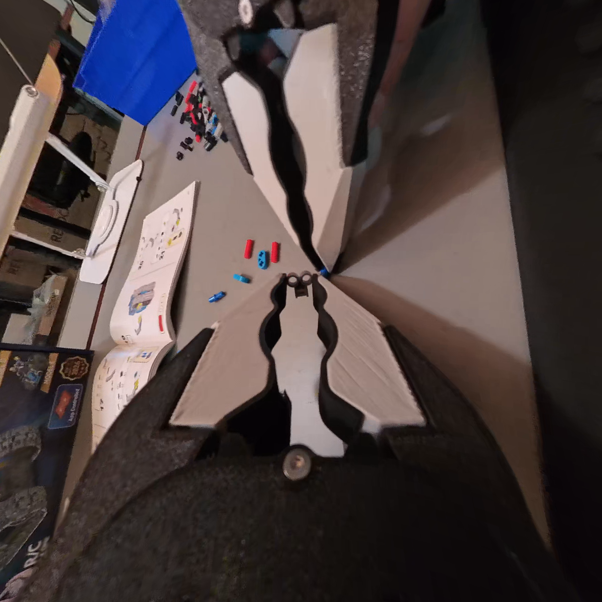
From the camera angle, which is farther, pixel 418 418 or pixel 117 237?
pixel 117 237

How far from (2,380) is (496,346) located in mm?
462

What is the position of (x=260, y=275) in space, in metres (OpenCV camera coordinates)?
(-0.032, -0.020, 0.196)

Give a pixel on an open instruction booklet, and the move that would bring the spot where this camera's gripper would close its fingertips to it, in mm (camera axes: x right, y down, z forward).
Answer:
[156,260], offset (-171, -33, 146)

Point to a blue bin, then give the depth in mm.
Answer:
(136,55), 362 mm

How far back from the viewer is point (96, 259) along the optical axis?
1.491 ft

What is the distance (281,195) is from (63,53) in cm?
249.1

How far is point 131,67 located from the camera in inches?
14.84

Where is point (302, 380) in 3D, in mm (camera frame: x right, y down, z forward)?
(1, 48, 153)

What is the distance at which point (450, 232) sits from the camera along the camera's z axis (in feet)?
0.403

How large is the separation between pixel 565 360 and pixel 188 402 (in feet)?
0.380

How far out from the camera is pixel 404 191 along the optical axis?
0.142m

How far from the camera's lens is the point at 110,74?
1.267 feet

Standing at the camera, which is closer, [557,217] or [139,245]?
[557,217]

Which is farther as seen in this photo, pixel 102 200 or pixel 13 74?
pixel 102 200

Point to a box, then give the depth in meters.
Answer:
[35,423], 0.305 meters

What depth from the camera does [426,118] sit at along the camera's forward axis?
14.4 cm

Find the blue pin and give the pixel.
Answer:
(323, 271)

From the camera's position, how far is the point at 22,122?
0.302m

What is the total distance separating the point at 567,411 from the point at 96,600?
0.397 ft

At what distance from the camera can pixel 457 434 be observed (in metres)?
0.061
